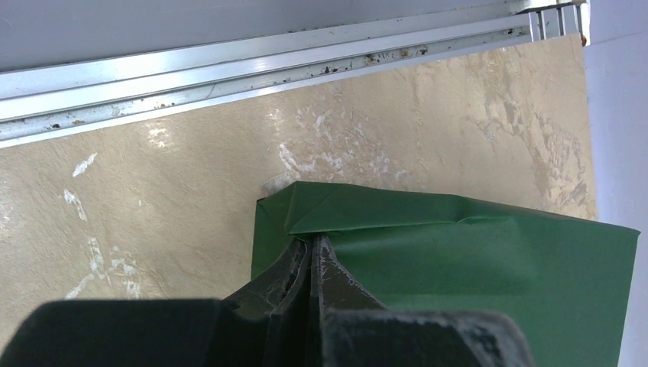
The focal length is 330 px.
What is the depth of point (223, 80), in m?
0.21
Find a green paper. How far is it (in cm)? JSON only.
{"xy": [439, 251], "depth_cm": 18.5}
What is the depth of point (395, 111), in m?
0.23
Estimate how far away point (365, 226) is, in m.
0.17
